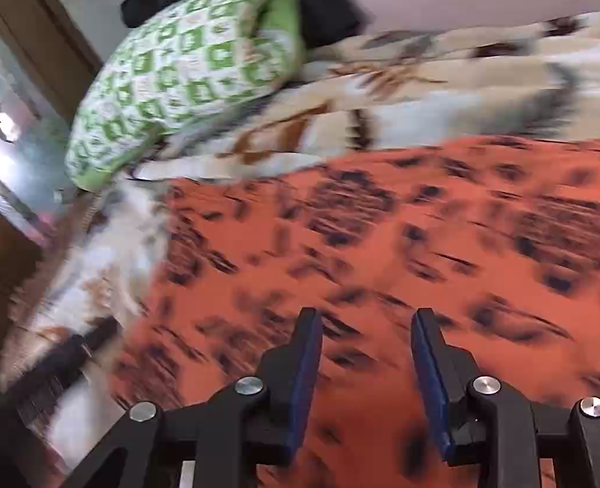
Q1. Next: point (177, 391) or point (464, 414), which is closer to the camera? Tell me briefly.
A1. Point (464, 414).

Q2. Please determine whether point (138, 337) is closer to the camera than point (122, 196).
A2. yes

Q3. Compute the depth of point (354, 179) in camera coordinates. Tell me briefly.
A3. 0.294 m.

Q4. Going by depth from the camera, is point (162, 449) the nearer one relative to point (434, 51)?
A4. yes

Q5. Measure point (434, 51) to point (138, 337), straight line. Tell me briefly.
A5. Just about 0.464 m.

